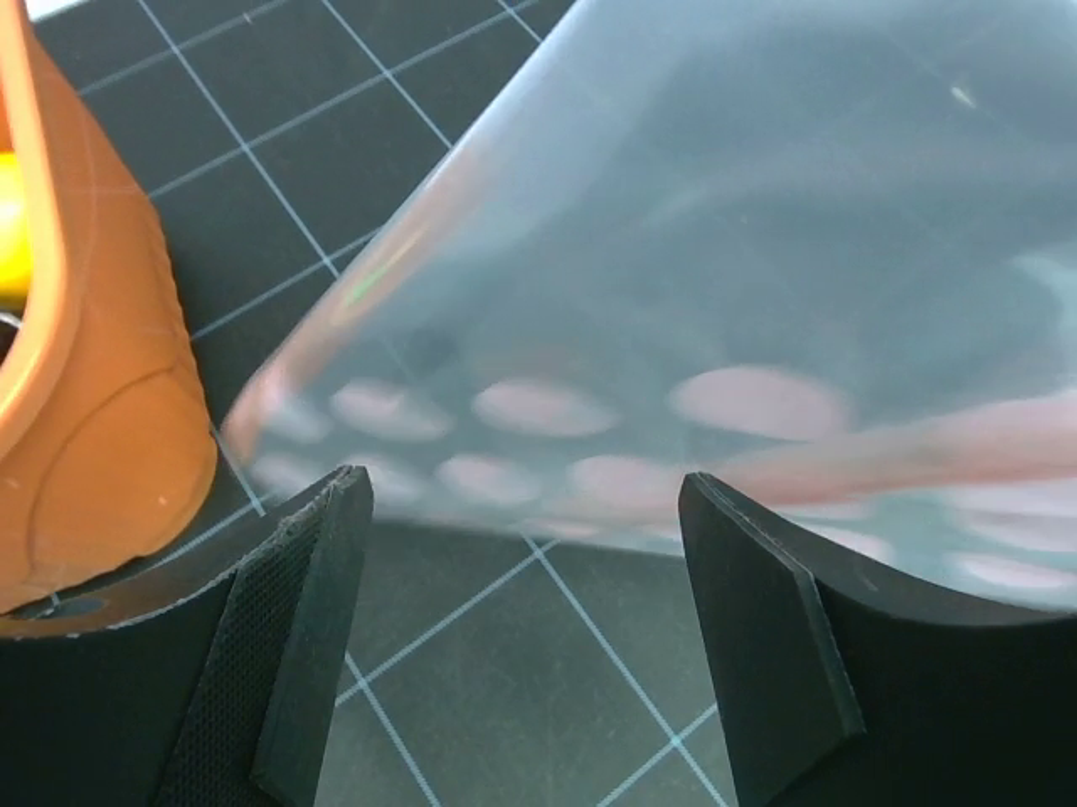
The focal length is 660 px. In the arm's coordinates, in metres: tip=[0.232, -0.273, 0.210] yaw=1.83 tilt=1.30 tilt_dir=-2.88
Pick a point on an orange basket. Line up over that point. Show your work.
Orange basket: pixel (106, 441)
Spot straight below the gripper: (528, 604)
Offset right in the image ~ -0.156 m
Offset up in the image ~ 0.043 m
Image right, in the arm's axes = (cos(yaw), sin(yaw)) = (cos(1.83), sin(1.83)) = (-0.256, 0.967)
Image up, in the arm's axes = (-sin(yaw), cos(yaw)) = (-0.967, -0.256)
Move = offset right * image right + offset up * image up = -0.156 * (-0.256, 0.967) + 0.043 * (-0.967, -0.256) = (-0.002, -0.162) m
Target = tip + move = (0.232, -0.273) + (-0.002, -0.162) = (0.230, -0.435) m
Distance to move = sqrt((-0.002)**2 + (-0.162)**2) = 0.162 m
Lined up before the move (within 0.02 m)? 0.162 >= 0.02, so no
